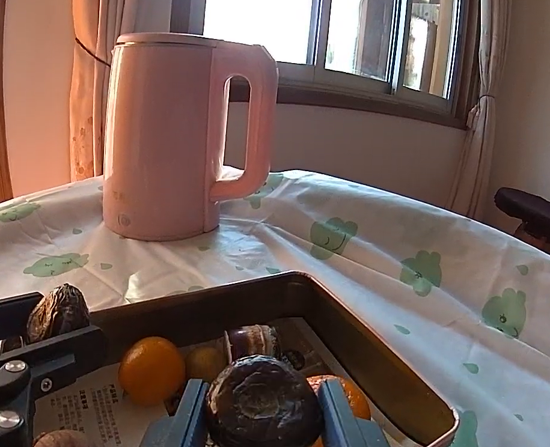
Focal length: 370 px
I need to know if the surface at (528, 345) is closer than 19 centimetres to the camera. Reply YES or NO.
NO.
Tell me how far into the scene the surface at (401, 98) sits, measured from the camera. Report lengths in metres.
Its depth is about 1.739 metres.
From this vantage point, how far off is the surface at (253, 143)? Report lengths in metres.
Its depth is about 0.362 metres.
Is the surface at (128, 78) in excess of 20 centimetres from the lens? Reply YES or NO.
YES.
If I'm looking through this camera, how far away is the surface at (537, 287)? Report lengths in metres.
Estimated at 0.284 metres.
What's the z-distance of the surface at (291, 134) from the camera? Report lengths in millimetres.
That's 1367 millimetres.
